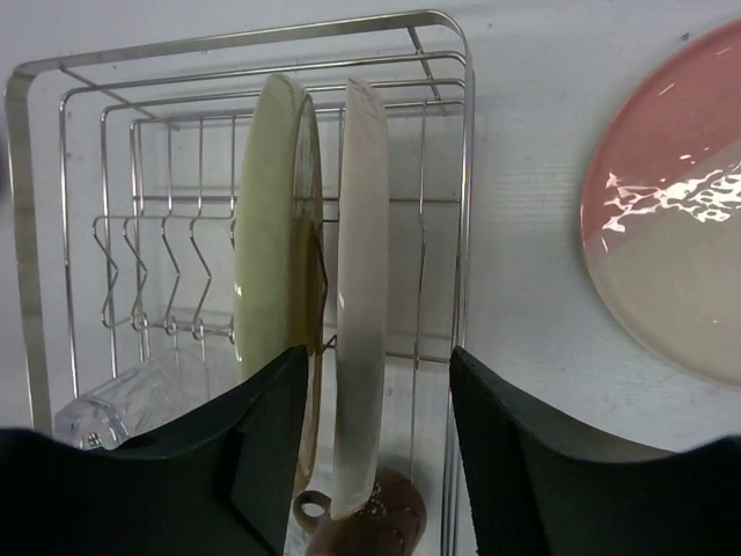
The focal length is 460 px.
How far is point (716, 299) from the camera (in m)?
0.27
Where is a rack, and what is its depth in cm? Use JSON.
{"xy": [127, 138], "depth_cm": 40.7}
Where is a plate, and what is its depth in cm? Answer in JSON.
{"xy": [364, 194], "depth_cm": 13.9}
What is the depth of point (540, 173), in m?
0.30
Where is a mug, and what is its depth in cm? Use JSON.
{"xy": [387, 527], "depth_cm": 28.9}
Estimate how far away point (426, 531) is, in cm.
35.6
